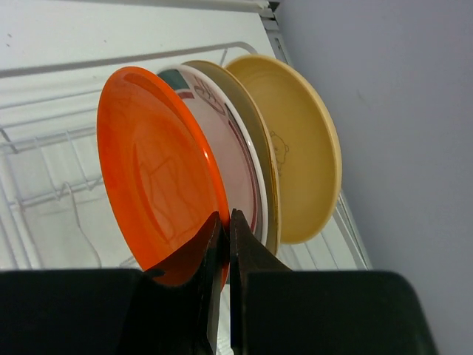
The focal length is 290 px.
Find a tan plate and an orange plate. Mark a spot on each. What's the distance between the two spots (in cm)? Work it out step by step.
Tan plate: pixel (296, 116), depth ≈ 25.4 cm
Orange plate: pixel (163, 180), depth ≈ 20.4 cm
Difference in the image plane ≈ 11.7 cm
Depth difference = 25.4 − 20.4 = 5.0 cm
Distance = √(difference in the image plane² + depth difference²) = √(11.7² + 5.0²) = 12.7 cm
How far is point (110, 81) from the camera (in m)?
0.178
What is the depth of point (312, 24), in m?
0.504
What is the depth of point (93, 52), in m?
0.387
